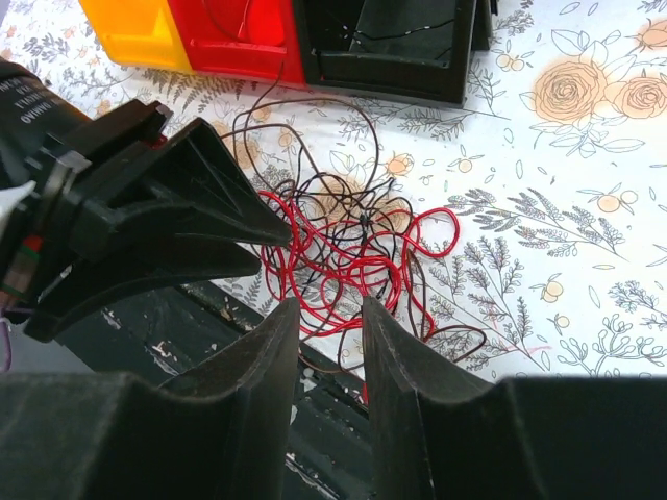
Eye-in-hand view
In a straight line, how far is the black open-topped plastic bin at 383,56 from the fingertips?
Around 194mm
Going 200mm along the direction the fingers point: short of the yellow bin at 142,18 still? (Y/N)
Y
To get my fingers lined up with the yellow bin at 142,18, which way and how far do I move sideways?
199mm to the left
